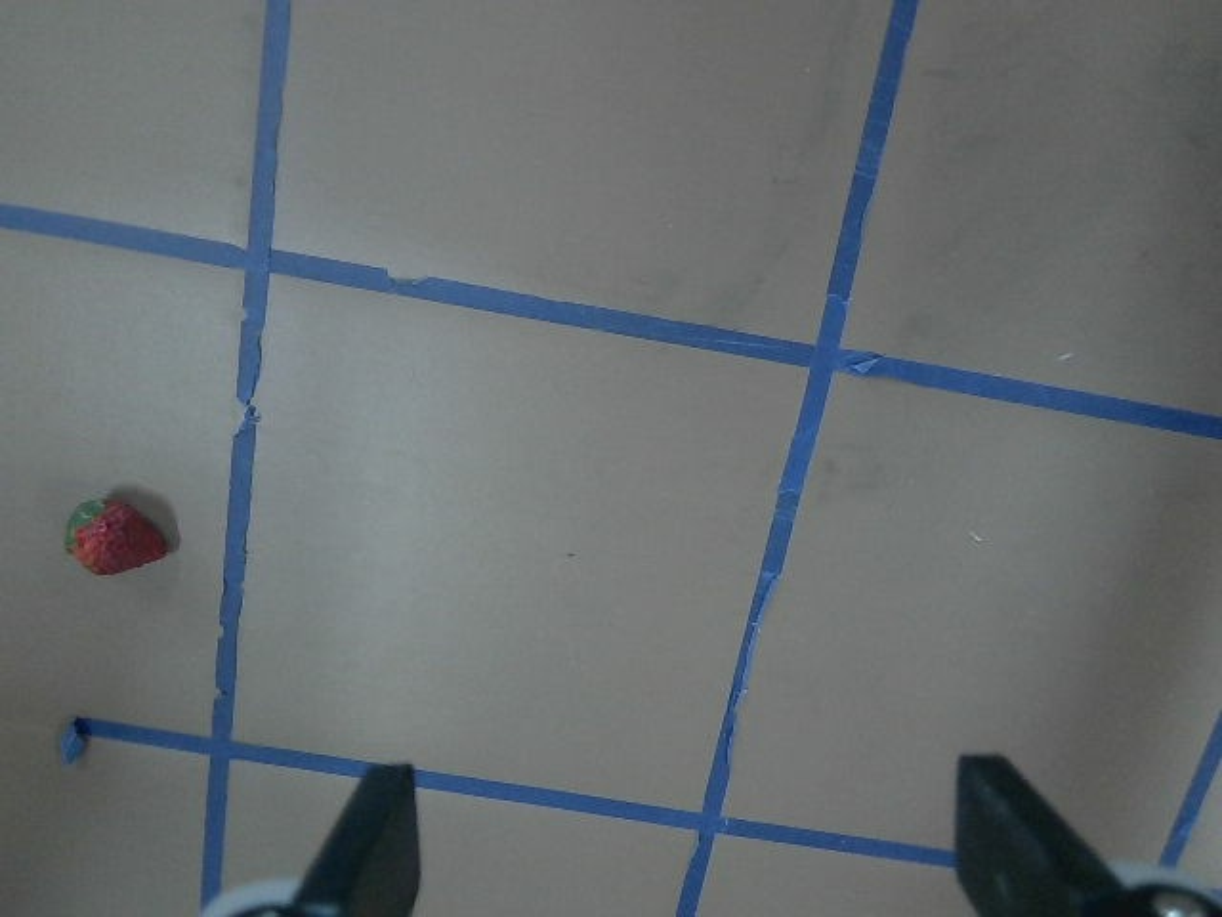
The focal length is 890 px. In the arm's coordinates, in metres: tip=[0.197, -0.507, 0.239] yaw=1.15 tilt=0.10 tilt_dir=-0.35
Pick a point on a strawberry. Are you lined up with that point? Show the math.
Strawberry: pixel (111, 539)
Where the gripper would land: (642, 485)
Error right in the image ~ -0.226 m
Error up in the image ~ -0.014 m
Image right, in the arm's axes = (cos(yaw), sin(yaw)) = (cos(1.15), sin(1.15)) = (0.408, 0.913)
Image up, in the arm's axes = (-sin(yaw), cos(yaw)) = (-0.913, 0.408)
Move = error right * image right + error up * image up = -0.226 * (0.408, 0.913) + (-0.014) * (-0.913, 0.408) = (-0.079, -0.212) m
Target = tip + move = (0.197, -0.507) + (-0.079, -0.212) = (0.118, -0.719) m
Distance to move = sqrt((-0.079)**2 + (-0.212)**2) = 0.226 m
Lined up (within 0.02 m)? 0.226 >= 0.02, so no
